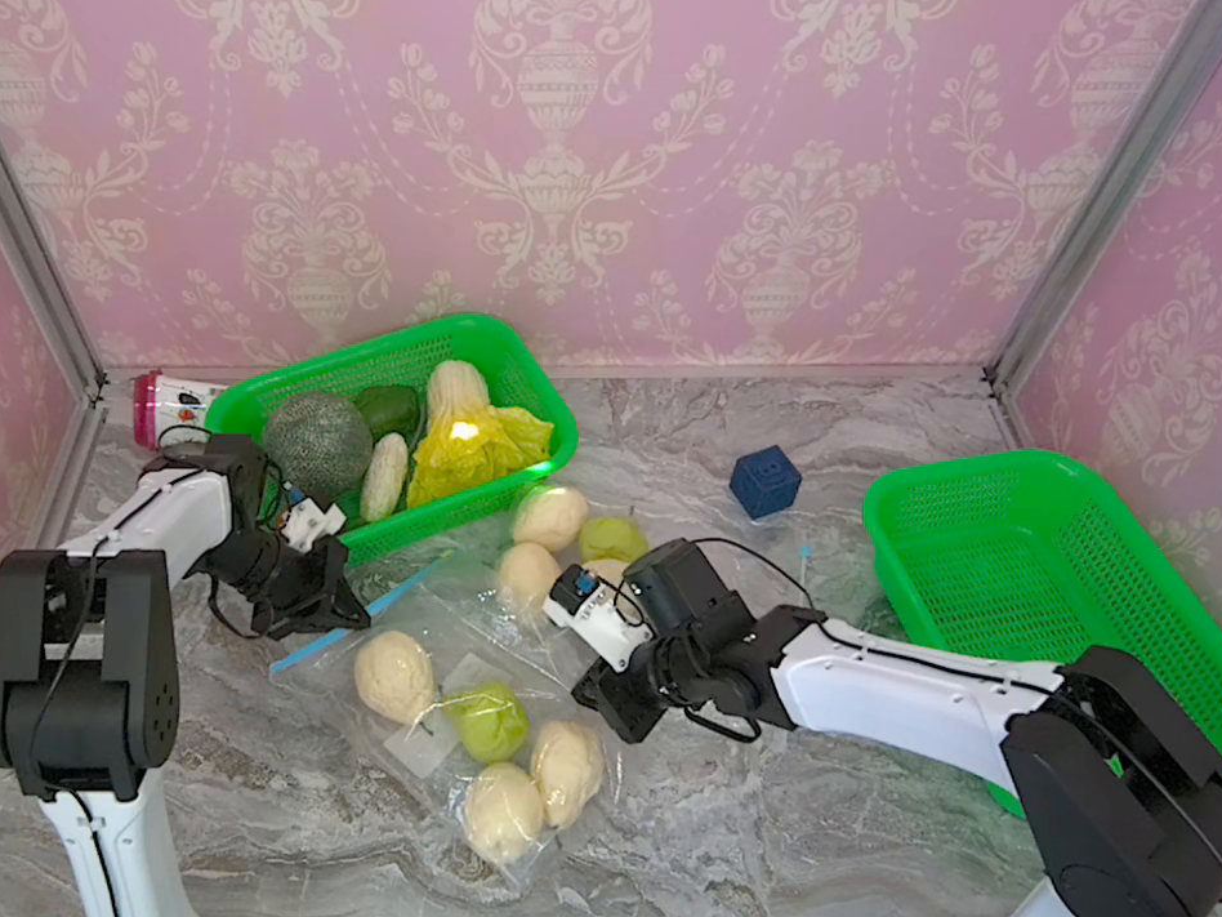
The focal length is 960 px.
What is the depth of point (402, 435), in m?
1.118
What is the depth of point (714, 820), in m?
0.872
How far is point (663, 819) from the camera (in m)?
0.873
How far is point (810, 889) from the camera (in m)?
0.837
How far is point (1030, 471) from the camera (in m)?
1.011
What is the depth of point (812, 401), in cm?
120.0
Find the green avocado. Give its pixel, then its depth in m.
(400, 409), 1.116 m
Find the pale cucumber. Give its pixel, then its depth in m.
(386, 475), 1.072 m
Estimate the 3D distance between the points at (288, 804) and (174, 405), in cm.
47.2
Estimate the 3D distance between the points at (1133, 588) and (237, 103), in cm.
102.3
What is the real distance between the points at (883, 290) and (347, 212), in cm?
64.8
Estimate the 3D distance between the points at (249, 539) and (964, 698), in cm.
56.3
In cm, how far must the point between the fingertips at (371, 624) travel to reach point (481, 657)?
11.3
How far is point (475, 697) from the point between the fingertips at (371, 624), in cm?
13.8
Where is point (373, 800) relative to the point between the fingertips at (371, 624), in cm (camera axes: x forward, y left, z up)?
-5.6, -0.8, -15.3
